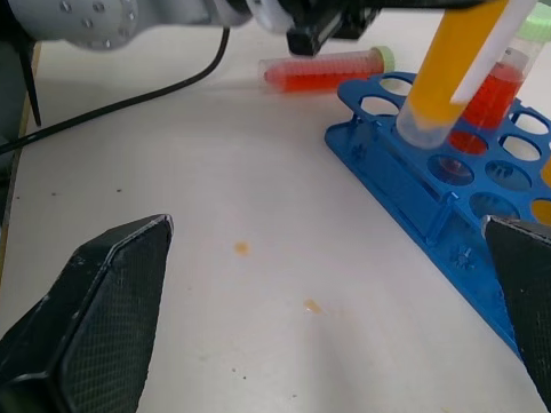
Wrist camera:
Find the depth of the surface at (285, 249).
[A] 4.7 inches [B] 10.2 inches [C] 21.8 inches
[B] 10.2 inches

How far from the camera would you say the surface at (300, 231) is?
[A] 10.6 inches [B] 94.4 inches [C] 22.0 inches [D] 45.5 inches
[A] 10.6 inches

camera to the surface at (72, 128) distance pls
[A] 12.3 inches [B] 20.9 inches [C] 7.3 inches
[A] 12.3 inches

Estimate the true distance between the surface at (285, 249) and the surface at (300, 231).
0.7 inches.

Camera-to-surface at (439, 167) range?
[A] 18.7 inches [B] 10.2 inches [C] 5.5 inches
[B] 10.2 inches

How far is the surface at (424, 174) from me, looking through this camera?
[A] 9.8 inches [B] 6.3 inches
[A] 9.8 inches

